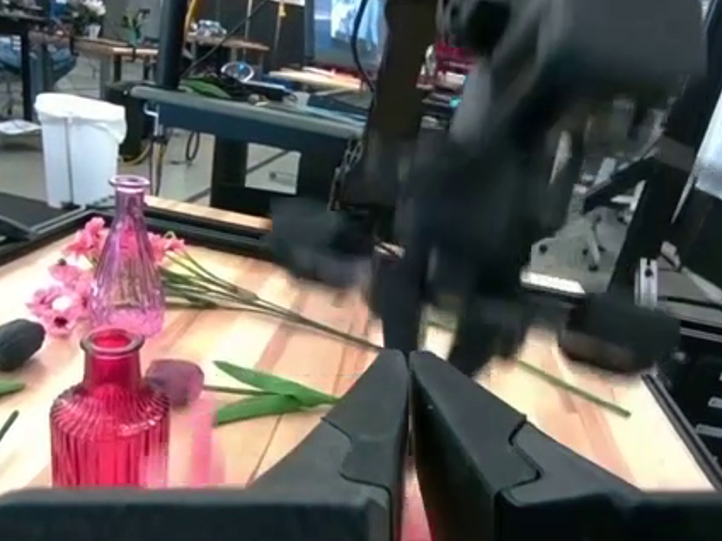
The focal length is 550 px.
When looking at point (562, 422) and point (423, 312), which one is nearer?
point (423, 312)

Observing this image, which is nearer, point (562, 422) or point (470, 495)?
point (470, 495)

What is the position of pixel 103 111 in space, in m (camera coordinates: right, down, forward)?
(-1.395, -0.860, 2.970)

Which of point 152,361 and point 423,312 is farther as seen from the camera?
point 152,361

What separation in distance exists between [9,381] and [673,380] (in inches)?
29.84

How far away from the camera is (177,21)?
1074 mm

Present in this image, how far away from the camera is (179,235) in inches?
29.68

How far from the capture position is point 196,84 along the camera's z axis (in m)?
1.137

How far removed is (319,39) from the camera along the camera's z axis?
3.286ft

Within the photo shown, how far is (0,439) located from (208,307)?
25.4 centimetres

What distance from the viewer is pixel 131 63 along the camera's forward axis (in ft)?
15.120

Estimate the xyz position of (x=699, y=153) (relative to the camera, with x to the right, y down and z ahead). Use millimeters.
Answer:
(393, -135, 639)

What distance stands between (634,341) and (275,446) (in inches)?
10.58

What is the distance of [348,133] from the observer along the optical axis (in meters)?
1.036

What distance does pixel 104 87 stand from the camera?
4409 mm

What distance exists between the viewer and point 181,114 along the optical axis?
1.088 metres

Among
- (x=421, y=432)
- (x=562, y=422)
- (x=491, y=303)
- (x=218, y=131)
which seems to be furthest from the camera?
(x=218, y=131)

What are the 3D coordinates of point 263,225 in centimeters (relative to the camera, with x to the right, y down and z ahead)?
(-15.5, -7.1, 87.6)

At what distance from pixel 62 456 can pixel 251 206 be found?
1455 mm

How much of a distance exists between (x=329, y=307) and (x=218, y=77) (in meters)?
0.745

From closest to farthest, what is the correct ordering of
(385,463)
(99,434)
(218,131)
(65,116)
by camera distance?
(385,463), (99,434), (218,131), (65,116)

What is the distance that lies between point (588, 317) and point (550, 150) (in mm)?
85

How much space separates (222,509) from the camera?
0.035m
